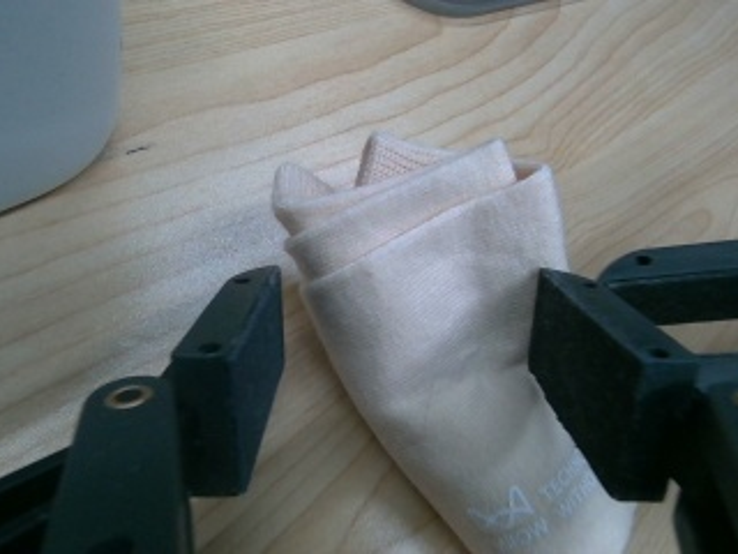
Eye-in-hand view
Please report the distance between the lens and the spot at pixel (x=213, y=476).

2.8 in.

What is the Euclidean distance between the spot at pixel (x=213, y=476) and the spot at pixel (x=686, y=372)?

2.5 in.

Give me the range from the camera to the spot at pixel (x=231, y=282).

3.6 in.

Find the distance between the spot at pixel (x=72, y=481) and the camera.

2.0 in.

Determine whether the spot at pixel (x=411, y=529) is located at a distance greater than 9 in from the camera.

No.

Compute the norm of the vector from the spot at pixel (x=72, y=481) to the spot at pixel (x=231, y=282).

1.8 in.

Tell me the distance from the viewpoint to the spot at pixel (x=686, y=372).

2.5 in.

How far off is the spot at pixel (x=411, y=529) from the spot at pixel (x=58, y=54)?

4.6 in.

